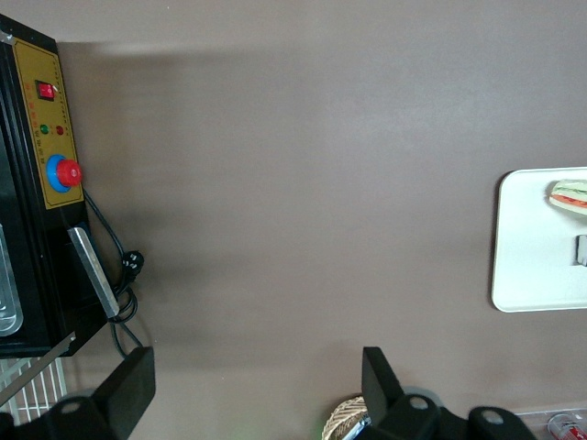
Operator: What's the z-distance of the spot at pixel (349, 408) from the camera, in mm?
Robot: 642 millimeters
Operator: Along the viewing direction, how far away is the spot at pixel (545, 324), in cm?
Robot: 64.8 centimeters
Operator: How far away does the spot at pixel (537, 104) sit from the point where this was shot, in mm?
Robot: 562 millimeters
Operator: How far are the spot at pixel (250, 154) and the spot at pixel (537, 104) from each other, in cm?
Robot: 46.5 centimeters
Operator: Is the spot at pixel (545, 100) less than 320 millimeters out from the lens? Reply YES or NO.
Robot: NO
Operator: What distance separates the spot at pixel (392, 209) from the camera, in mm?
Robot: 595 millimeters
